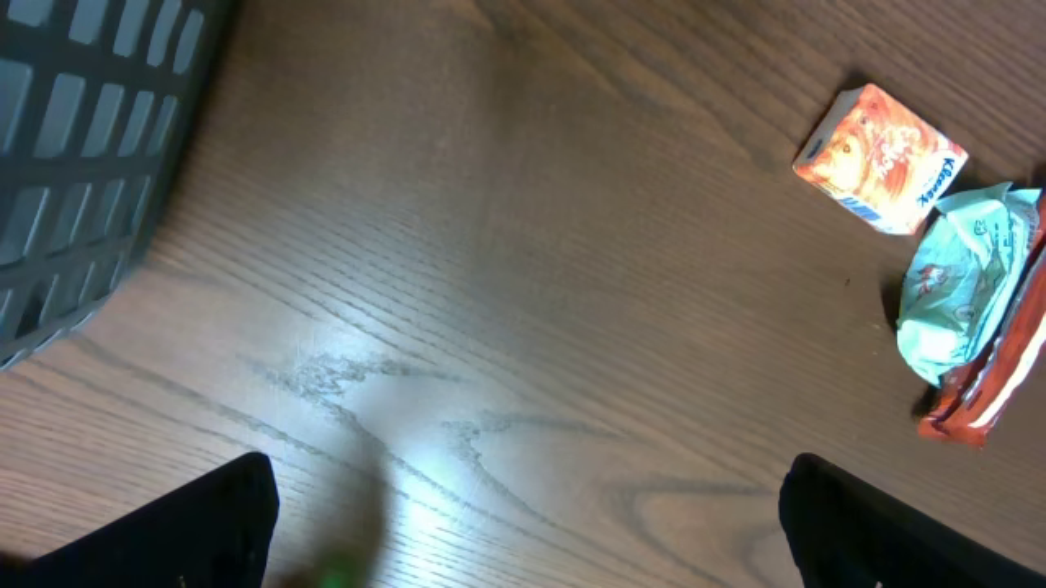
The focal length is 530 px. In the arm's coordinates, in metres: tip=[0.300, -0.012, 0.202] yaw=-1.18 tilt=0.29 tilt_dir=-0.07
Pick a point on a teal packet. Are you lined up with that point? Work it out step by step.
Teal packet: at (974, 247)
Spot straight below the gripper: (476, 284)
Gap right in the picture: about 0.285 m
Gap up in the picture: about 0.022 m
Picture right, in the arm's axes = (cos(yaw), sin(yaw)) = (cos(-1.18), sin(-1.18)) = (0.381, -0.925)
Picture up, in the arm's axes = (-sin(yaw), cos(yaw)) = (0.925, 0.381)
Move = gap right * picture right + gap up * picture up = 0.285 * (0.381, -0.925) + 0.022 * (0.925, 0.381) = (0.129, -0.255) m
Target = tip + move = (0.300, -0.012) + (0.129, -0.255) = (0.429, -0.267) m
Length of the move = sqrt(0.129^2 + (-0.255)^2) = 0.286 m
Lined up (within 0.02 m)? 0.286 >= 0.02, so no
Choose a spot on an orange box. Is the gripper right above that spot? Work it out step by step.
Orange box: at (880, 160)
Spot straight below the gripper: (476, 284)
Gap right in the picture: about 0.212 m
Gap up in the picture: about 0.069 m
Picture right, in the arm's axes = (cos(yaw), sin(yaw)) = (cos(-1.18), sin(-1.18)) = (0.381, -0.925)
Picture up, in the arm's axes = (-sin(yaw), cos(yaw)) = (0.925, 0.381)
Move = gap right * picture right + gap up * picture up = 0.212 * (0.381, -0.925) + 0.069 * (0.925, 0.381) = (0.145, -0.170) m
Target = tip + move = (0.300, -0.012) + (0.145, -0.170) = (0.445, -0.182) m
Length of the move = sqrt(0.145^2 + (-0.170)^2) = 0.223 m
Lined up (within 0.02 m)? 0.223 >= 0.02, so no
